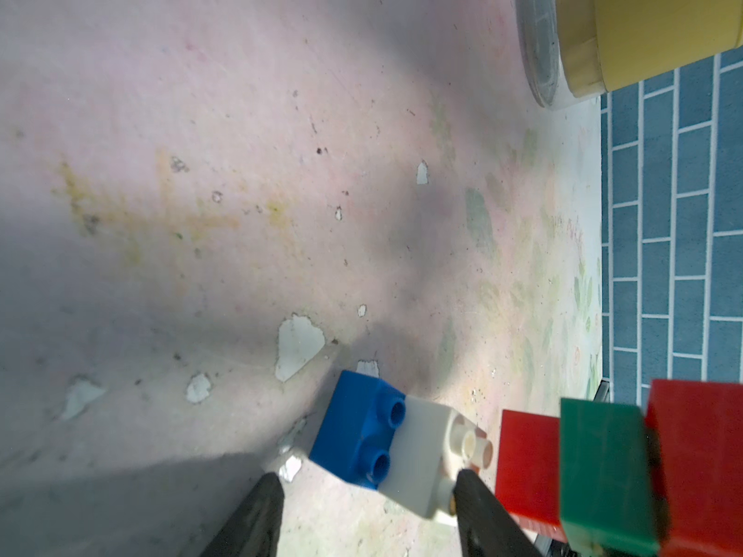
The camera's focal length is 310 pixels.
1. Estimate how far the green brick at (607, 501) sits to the left or right of the gripper tips.
Just about 3 inches right.
2. At what distance from the camera does the blue plastic lego brick at (365, 411) appear?
Roughly 4 inches.
3. Camera-to-green brick at (607, 501) range?
It's 4 inches away.
